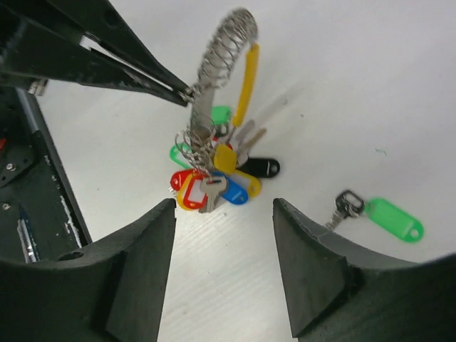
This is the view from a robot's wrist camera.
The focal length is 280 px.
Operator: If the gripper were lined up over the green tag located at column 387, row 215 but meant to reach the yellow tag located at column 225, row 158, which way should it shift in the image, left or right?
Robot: left
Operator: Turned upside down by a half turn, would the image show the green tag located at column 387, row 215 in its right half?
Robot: no
